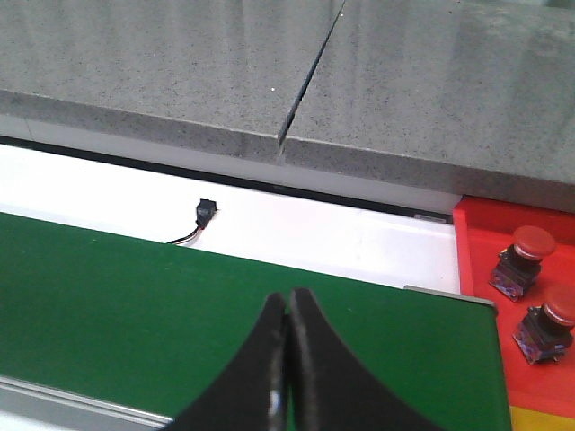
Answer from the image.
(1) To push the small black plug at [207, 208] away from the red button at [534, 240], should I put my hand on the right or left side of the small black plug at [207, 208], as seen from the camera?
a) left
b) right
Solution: b
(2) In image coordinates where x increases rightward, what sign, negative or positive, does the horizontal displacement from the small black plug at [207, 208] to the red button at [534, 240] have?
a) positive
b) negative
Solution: a
